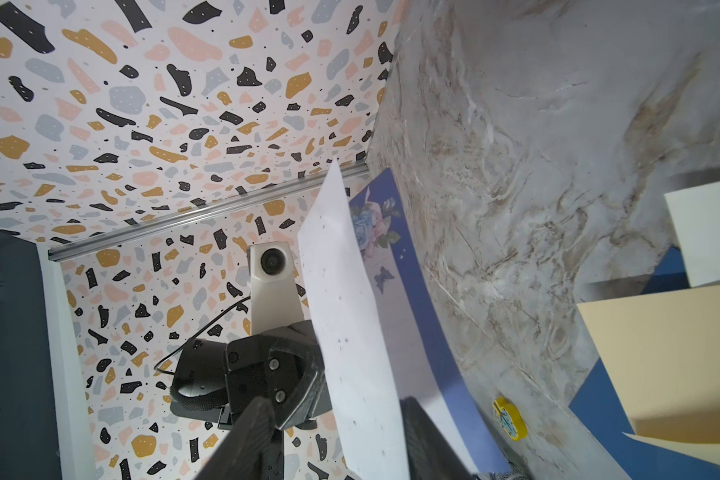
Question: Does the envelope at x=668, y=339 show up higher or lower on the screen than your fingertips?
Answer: higher

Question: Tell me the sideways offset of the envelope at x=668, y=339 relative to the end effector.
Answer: right: 23.9 cm

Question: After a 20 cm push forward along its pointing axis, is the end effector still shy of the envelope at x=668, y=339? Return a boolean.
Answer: false

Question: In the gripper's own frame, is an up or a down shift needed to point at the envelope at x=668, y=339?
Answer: down

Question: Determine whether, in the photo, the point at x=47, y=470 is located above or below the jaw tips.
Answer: below

